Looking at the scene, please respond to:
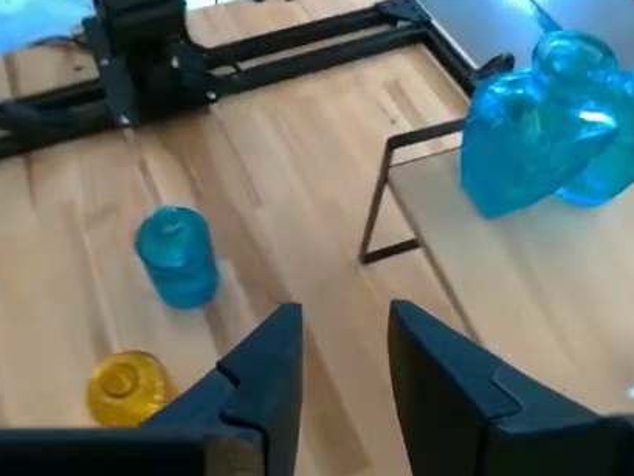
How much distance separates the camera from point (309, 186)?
1.850 ft

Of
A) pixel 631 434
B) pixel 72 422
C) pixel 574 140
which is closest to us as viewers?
pixel 631 434

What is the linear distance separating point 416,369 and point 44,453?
63mm

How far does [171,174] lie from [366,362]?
0.297 metres

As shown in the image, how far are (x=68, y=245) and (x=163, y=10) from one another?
258 mm

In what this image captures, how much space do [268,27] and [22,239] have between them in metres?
0.425

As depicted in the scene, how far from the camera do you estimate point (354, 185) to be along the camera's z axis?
56.9 centimetres

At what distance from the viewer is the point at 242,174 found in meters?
0.568

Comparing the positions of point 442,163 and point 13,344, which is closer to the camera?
point 442,163

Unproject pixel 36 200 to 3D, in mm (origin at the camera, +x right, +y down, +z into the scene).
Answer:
(-306, -41, 534)

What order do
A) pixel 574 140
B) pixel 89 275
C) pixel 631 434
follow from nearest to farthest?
1. pixel 631 434
2. pixel 574 140
3. pixel 89 275

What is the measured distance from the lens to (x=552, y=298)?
344 millimetres

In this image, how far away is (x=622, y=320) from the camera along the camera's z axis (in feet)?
1.112

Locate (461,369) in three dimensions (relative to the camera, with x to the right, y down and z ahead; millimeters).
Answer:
(21, 19, 74)

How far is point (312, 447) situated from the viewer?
0.423 metres

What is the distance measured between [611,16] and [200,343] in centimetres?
243.2

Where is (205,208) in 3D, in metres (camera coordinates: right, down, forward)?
(-0.121, -0.032, 0.541)

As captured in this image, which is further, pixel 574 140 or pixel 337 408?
pixel 337 408

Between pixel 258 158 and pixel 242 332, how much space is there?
8.32 inches

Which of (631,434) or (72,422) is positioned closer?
(631,434)

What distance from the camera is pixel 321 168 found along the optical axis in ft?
1.902

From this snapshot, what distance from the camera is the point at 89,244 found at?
510mm

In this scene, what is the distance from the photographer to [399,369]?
0.095m
